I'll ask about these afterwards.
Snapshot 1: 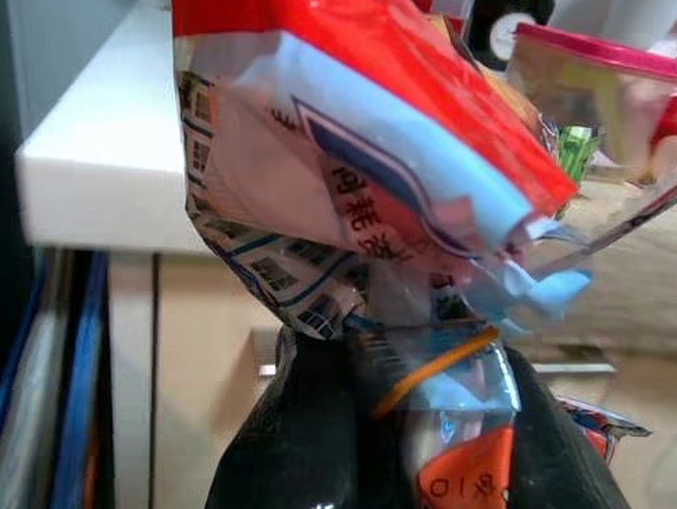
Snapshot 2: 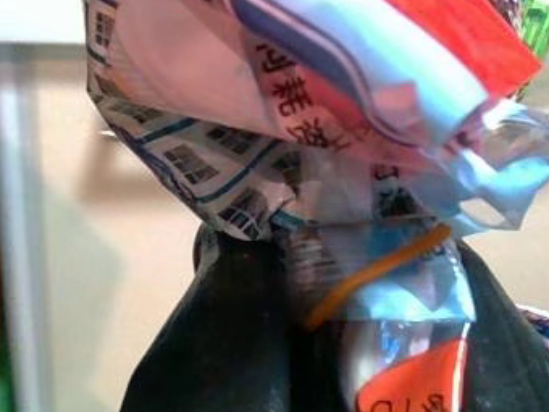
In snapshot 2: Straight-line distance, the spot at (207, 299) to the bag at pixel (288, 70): 2.6 cm.
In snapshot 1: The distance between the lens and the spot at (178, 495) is 33.3 cm.
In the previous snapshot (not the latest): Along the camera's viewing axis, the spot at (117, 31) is 39.1 cm out.
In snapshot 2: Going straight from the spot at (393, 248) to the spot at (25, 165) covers 39.3 cm.
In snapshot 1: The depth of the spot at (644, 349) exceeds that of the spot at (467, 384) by 29.5 cm.
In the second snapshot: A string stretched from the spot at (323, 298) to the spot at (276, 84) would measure 2.3 cm.
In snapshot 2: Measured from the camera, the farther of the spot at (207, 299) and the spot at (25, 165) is the spot at (25, 165).
